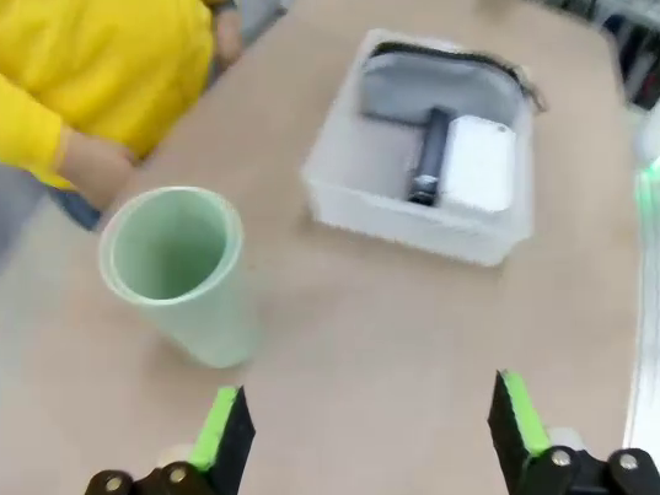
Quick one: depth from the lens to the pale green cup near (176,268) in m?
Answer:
0.341 m, roughly.
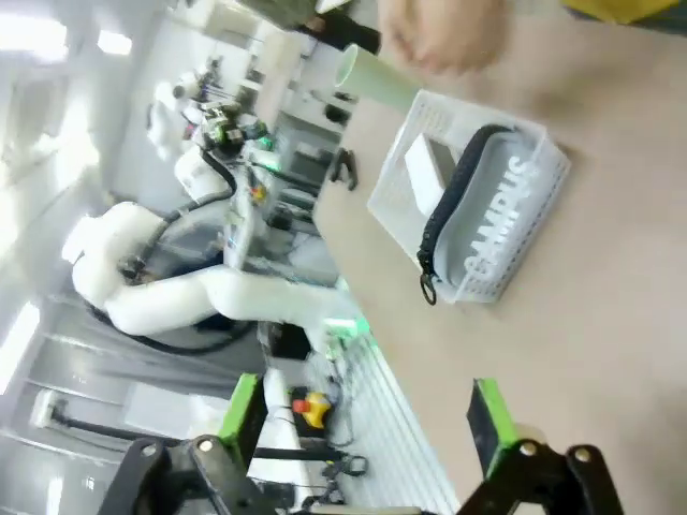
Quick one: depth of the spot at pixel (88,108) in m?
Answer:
2.822 m, roughly.
